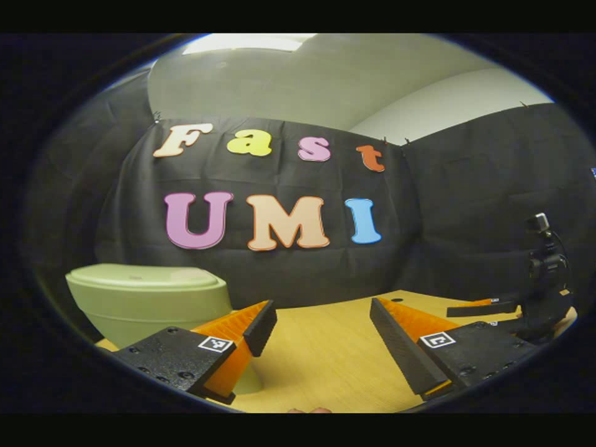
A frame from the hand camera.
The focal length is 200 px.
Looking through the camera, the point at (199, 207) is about 77.6 cm away.
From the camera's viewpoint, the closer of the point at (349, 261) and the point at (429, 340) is the point at (429, 340).
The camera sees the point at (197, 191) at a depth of 79.2 cm.
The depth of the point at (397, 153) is 104.7 cm.
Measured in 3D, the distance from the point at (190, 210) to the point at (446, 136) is 129.7 cm.
